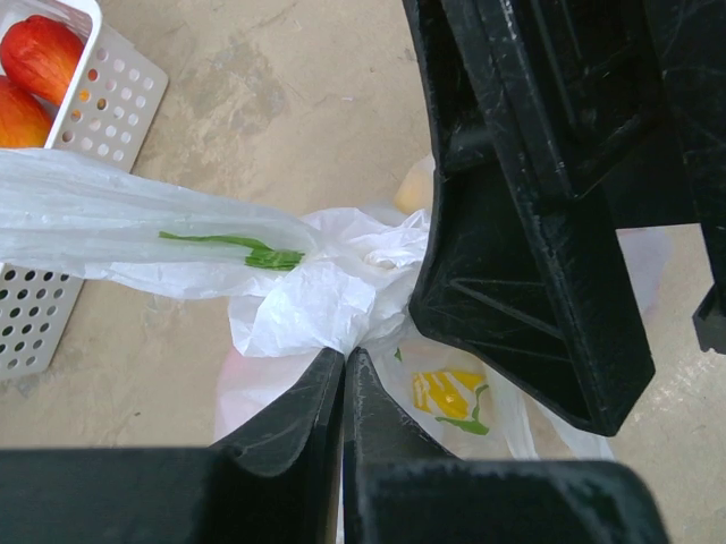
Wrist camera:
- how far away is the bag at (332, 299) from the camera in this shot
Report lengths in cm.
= 14.0
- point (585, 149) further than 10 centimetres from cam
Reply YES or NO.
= NO
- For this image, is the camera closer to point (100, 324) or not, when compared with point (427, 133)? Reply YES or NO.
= NO
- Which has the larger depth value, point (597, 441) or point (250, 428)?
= point (597, 441)
